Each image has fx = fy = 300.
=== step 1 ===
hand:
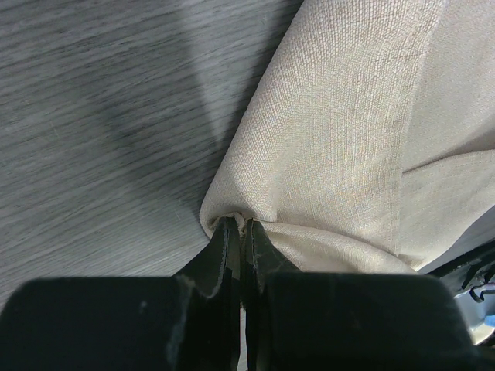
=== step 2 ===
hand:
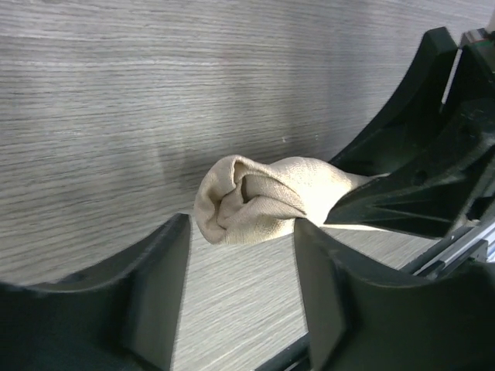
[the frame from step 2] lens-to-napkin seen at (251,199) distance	15.1 centimetres
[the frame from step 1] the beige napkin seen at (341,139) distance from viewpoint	14.7 centimetres
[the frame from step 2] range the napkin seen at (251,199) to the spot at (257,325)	12.7 centimetres
